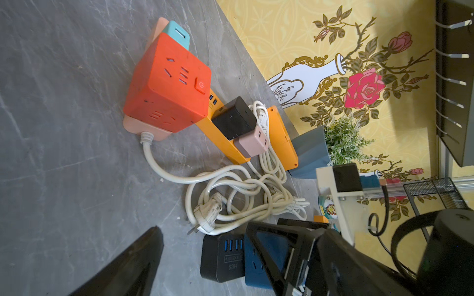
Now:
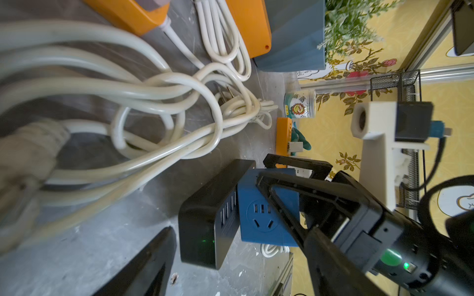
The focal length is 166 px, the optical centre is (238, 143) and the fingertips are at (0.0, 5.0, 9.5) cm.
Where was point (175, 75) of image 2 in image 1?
[252, 179]
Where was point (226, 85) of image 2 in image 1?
[272, 186]
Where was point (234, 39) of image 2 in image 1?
[276, 162]
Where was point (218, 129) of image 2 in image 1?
[270, 206]
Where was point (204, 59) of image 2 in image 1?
[261, 173]
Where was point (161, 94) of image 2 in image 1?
[248, 186]
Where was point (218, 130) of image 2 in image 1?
[270, 207]
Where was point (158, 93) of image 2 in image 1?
[247, 186]
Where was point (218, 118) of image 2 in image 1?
[270, 200]
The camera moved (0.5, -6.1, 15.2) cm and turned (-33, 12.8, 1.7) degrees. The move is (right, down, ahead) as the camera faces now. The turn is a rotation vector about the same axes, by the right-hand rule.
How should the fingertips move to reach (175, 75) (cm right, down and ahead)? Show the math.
In image 1: (252, 179)
Lens distortion: small
Corrected for the turn = (252, 179) rotated by (33, -12.8, -1.7) degrees = (213, 80)
Parallax in x = 213 - 175 = 38 px
Pixels from centre = 213 - 238 = -25 px
Depth = (focal length · move right - pixels from centre · move ahead) / parallax = (166 · 0.5 - (-25) · 15.2) / 38 = (83 - (-380)) / 38 = 463 / 38 = 12.2 cm
Right of the camera ≈ -4.7 cm
Down from the camera ≈ -4.7 cm
From the fingertips = (right, down, depth) - fingertips = (-4.7, -4.7, 12.2) - (0.0, 5.0, 9.5) = (-4.7, -9.7, 2.7) cm
Would closing now pinch that exact spot? no
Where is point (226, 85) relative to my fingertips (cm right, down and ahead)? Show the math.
In image 1: (272, 186)
Lens distortion: small
Corrected for the turn = (272, 186) rotated by (33, -12.8, -1.7) degrees = (234, 87)
Parallax in x = 234 - 226 = 8 px, too small to triangulate
Depth ≈ 22.3 cm
Right of the camera ≈ -1.6 cm
Down from the camera ≈ -7.3 cm
From the fingertips = (right, down, depth) - fingertips = (-1.6, -7.3, 22.3) - (0.0, 5.0, 9.5) = (-1.6, -12.3, 12.8) cm
Would closing now pinch that exact spot? no
